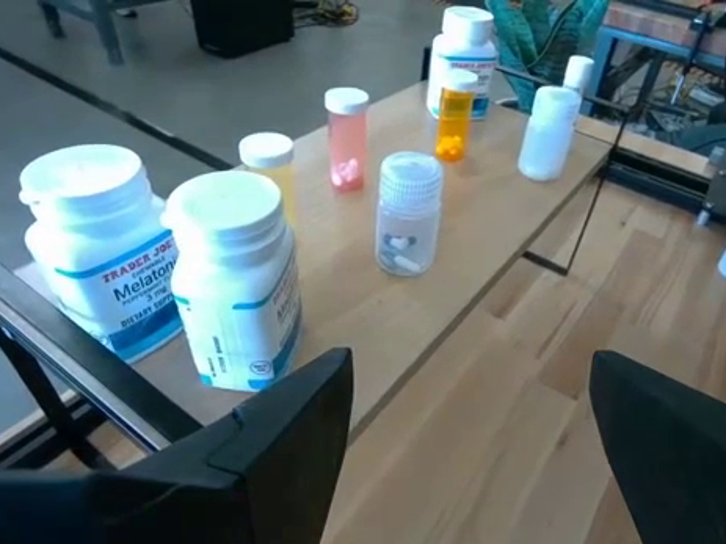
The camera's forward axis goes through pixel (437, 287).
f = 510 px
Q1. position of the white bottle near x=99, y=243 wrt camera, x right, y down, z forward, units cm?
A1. (-12.4, -1.6, 18.5)

